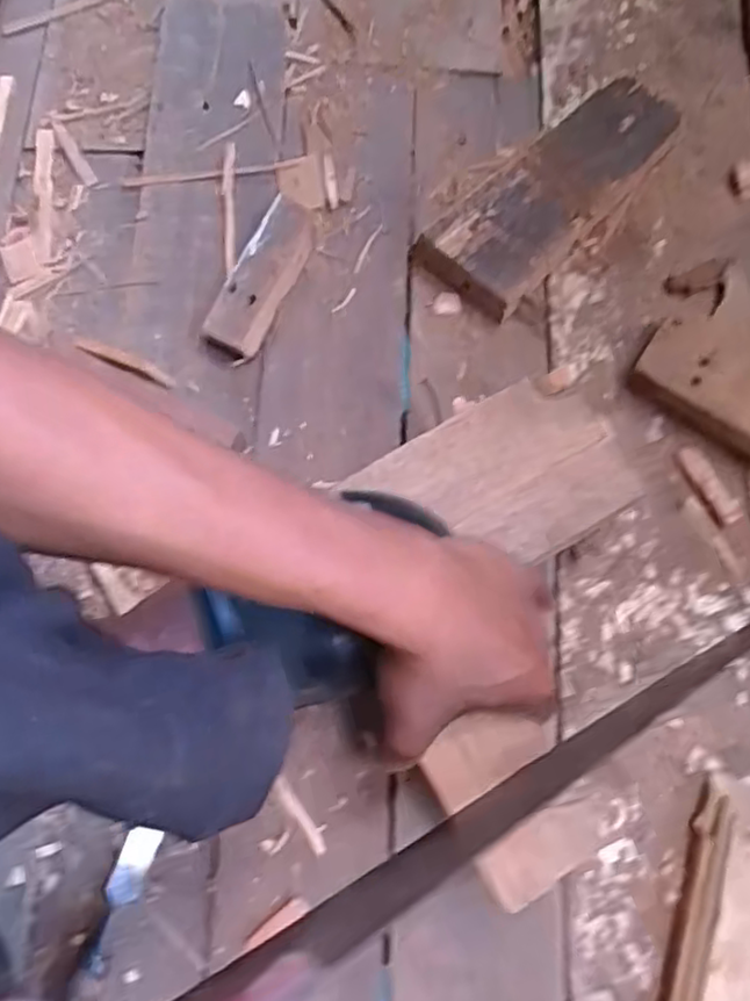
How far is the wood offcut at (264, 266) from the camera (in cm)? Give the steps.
Endpoints: (299, 204), (222, 349)
Actual size ≈ 12.2 cm
Size in the image = √((299 - 222)² + (349 - 204)²) = 164 px
Focal length ≈ 770 px
Depth = focal length × actual size / size in the image = 770 × 12.2 / 164 = 57.3 cm
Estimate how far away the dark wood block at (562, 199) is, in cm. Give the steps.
Endpoints: (451, 289), (655, 94)
Actual size ≈ 21.5 cm
Size in the image = √((655 - 451)² + (289 - 94)²) = 282 px
Depth = focal length × actual size / size in the image = 770 × 21.5 / 282 = 58.7 cm
